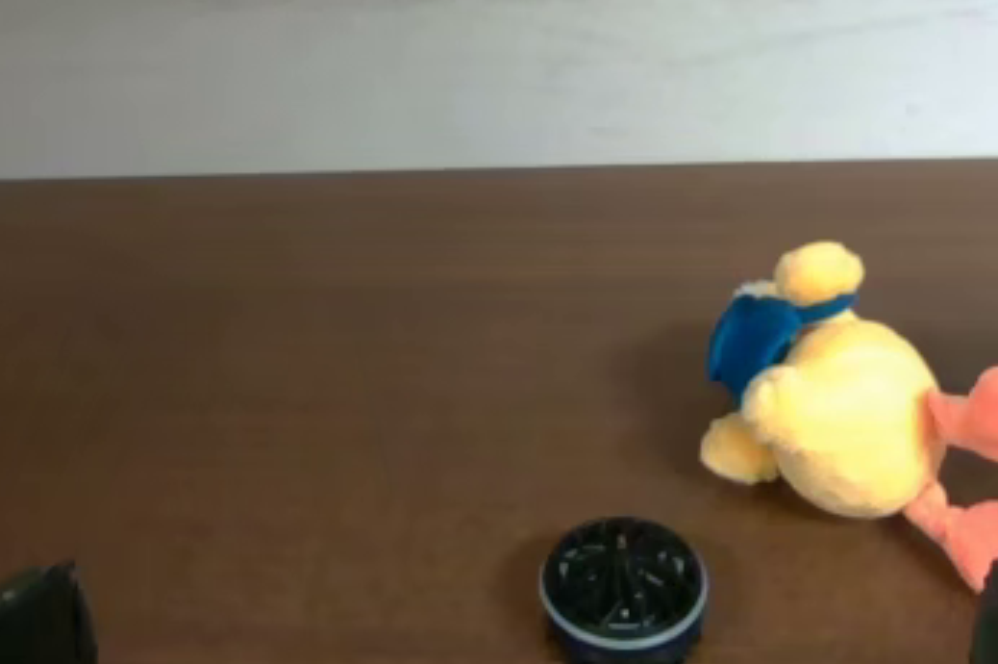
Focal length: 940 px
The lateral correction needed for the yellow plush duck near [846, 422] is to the right.
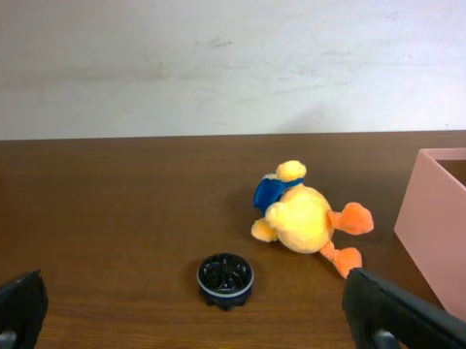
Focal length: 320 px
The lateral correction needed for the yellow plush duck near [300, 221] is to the right.
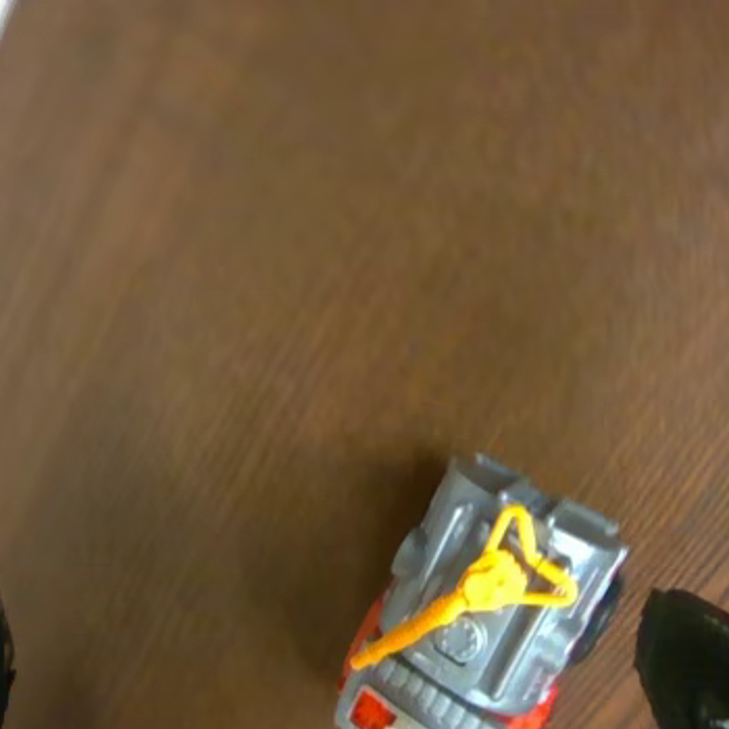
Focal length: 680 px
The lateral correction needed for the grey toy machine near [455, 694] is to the right.
